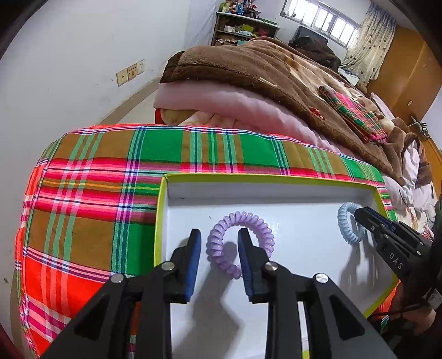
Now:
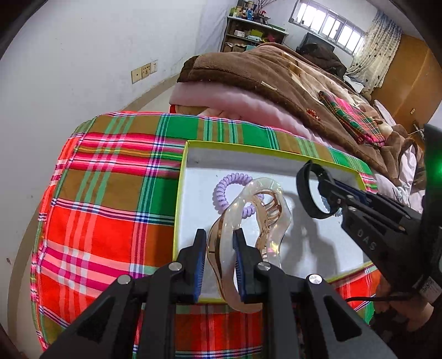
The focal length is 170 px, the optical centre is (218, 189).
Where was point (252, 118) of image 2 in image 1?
[250, 121]
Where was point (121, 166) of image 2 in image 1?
[86, 206]
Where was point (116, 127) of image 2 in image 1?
[83, 150]
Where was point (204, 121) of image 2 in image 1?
[190, 134]
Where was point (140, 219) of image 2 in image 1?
hidden
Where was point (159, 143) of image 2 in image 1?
[132, 170]
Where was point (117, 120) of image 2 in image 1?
[85, 140]
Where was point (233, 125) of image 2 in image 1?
[228, 136]
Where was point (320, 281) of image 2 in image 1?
on the gripper
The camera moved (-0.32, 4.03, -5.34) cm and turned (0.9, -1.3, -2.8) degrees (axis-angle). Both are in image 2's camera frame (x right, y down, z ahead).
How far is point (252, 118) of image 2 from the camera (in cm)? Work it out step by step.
Same point in image 1: (250, 121)
Lens distortion: too large to triangulate
Estimated depth: about 36.2 cm
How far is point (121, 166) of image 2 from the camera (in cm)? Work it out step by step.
Same point in image 1: (86, 206)
Lens distortion: too large to triangulate
Estimated depth: about 17.8 cm
